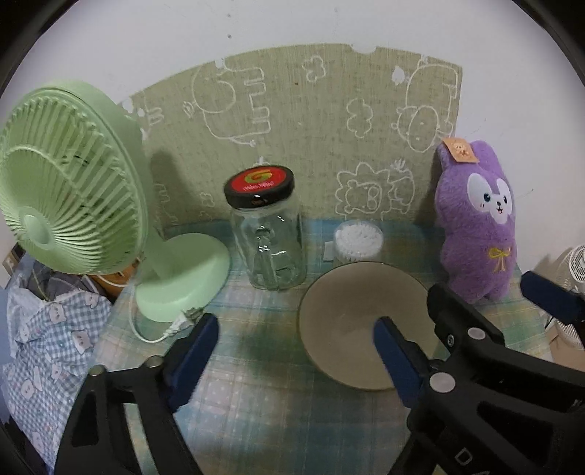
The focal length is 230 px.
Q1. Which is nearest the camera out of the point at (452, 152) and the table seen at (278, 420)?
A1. table seen at (278, 420)

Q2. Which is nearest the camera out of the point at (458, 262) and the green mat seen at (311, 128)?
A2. point at (458, 262)

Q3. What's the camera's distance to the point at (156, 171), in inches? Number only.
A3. 12.9

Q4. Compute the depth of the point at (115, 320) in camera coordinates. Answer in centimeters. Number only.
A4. 26.5

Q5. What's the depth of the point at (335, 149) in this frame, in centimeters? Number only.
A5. 28.2

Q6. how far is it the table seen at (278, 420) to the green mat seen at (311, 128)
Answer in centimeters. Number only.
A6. 34.3

